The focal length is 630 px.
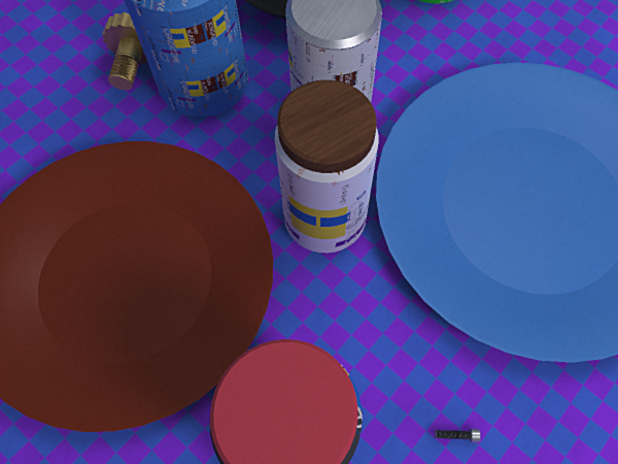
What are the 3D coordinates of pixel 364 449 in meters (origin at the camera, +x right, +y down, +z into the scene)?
(0.038, 0.147, 0.424)

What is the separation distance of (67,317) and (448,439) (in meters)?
0.283

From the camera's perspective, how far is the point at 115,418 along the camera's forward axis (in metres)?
0.419

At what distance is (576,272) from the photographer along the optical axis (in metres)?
0.467

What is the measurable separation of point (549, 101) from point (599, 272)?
0.504ft

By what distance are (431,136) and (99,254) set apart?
0.276m

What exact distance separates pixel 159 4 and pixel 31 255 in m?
0.208

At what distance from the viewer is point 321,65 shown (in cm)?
43.0

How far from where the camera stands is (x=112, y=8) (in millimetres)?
582

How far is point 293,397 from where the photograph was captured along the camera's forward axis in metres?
0.301

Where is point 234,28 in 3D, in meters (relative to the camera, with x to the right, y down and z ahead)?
(-0.055, -0.151, 0.466)

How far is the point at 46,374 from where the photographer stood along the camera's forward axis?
17.22 inches

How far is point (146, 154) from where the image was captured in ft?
1.642

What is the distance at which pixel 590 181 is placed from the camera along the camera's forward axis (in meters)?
0.499

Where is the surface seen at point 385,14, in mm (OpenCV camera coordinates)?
(72, -202, 577)

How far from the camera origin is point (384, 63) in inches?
21.82

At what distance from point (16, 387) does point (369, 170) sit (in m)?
0.274
